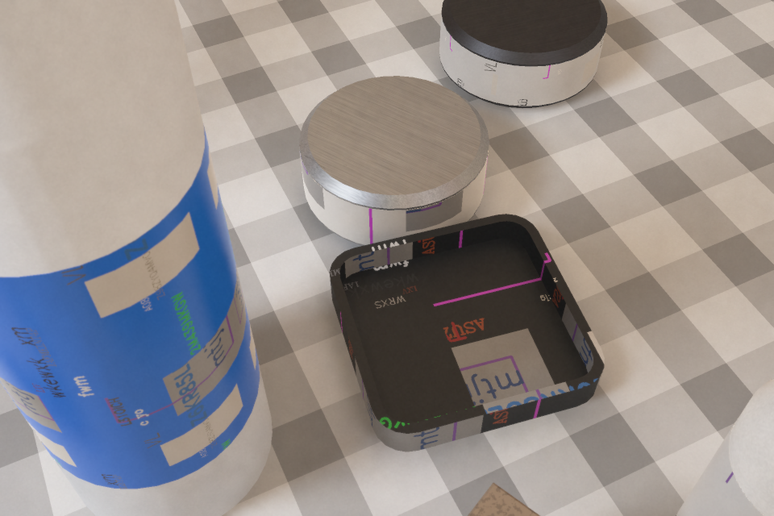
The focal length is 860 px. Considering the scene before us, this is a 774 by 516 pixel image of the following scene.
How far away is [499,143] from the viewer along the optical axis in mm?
428

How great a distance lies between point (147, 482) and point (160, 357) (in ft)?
0.211

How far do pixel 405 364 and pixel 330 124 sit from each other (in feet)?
0.378

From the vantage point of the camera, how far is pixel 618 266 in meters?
0.379

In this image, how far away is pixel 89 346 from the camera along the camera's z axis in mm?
212

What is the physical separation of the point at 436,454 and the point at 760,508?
0.126 metres

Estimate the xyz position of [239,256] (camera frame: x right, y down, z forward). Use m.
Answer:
(-0.066, -0.001, 0.384)

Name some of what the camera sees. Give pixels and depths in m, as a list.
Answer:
- tray (462,331): 0.355 m

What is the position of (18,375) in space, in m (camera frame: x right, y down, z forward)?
(-0.096, 0.031, 0.225)

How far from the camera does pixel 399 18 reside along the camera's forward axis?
1.619ft

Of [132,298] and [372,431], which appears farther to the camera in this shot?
[372,431]

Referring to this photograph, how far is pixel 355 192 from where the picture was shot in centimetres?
36.2

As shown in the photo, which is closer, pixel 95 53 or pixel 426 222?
pixel 95 53

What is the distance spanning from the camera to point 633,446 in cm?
32.5

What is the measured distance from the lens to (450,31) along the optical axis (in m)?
0.435

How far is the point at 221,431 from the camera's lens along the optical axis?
274 millimetres

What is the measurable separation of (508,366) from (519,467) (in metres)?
0.042

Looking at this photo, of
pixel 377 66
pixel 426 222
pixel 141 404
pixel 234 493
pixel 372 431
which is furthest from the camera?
pixel 377 66
